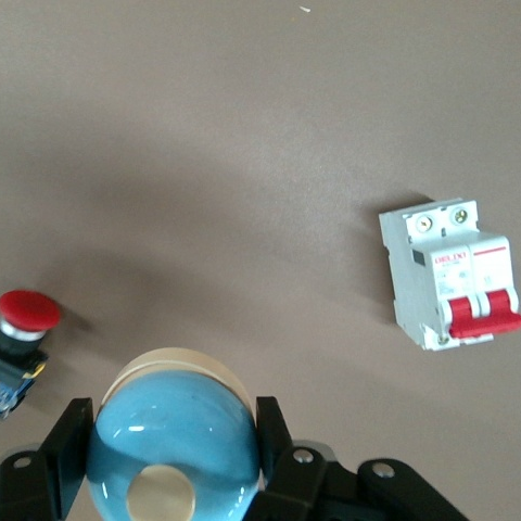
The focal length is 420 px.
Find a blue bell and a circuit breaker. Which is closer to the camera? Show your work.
Blue bell: at (174, 444), depth ≈ 12.5 cm
Circuit breaker: at (452, 271), depth ≈ 19.8 cm
Depths: 12.5 < 19.8
Closer: blue bell
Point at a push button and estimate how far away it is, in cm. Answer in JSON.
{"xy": [12, 346], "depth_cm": 25.8}
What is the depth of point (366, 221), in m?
0.26
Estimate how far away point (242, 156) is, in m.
0.26
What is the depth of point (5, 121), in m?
0.26
